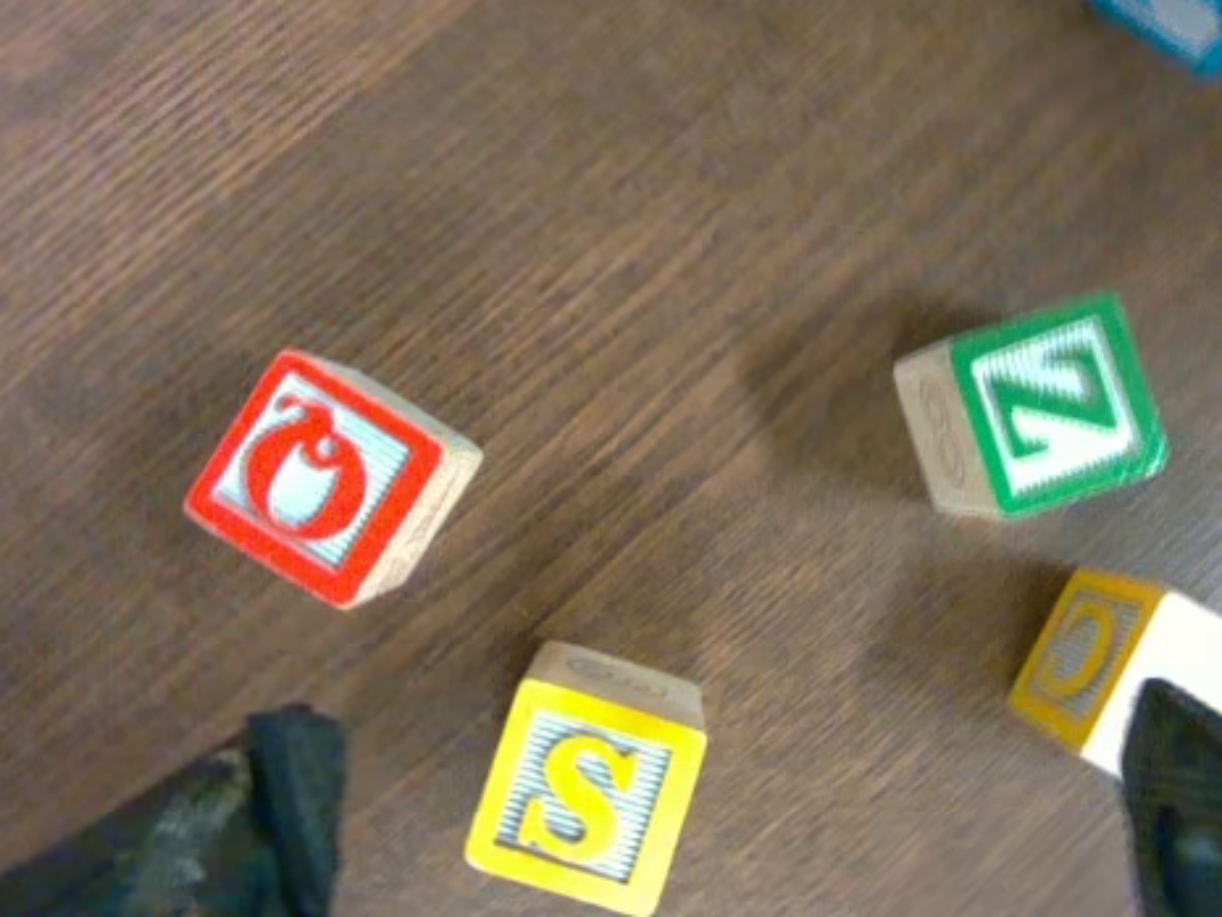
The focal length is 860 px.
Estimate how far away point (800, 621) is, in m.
0.165
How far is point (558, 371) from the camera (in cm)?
16.4
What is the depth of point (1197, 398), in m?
0.170
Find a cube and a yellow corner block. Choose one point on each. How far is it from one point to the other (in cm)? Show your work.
Cube: pixel (1026, 400), depth ≈ 13.7 cm
Yellow corner block: pixel (1107, 603), depth ≈ 15.1 cm
Difference across the image ≈ 4.0 cm
Depth difference = 15.1 - 13.7 = 1.4 cm
Straight-line distance = √(difference across the image² + depth difference²) = √(4.0² + 1.4²) = 4.2 cm
